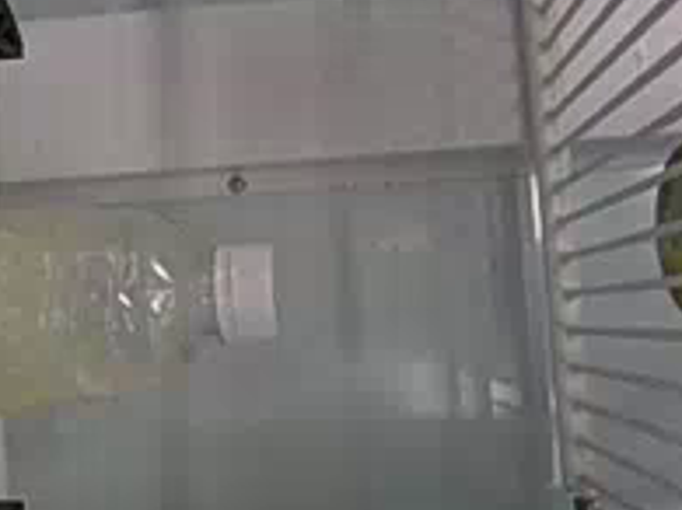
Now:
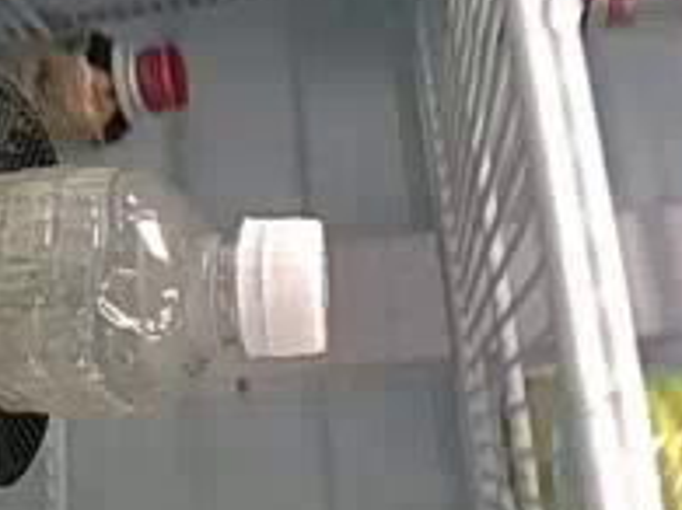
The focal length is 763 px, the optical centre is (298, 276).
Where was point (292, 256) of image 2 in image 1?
moved
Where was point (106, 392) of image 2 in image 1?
moved
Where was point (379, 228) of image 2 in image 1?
out of view
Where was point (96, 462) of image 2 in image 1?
hidden
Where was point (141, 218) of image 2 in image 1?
moved
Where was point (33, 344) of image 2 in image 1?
moved
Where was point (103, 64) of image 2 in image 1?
out of view
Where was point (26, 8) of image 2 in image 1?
out of view
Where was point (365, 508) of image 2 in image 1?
[395, 342]
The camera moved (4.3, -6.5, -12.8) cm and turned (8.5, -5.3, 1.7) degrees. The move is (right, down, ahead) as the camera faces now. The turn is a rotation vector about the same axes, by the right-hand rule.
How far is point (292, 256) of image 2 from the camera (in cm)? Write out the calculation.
Match in image 1: it moved, so can't triangulate
Estimated depth ≈ 16.0 cm
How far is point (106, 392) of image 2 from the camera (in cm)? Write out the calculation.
Match in image 1: it moved, so can't triangulate
Estimated depth ≈ 15.3 cm
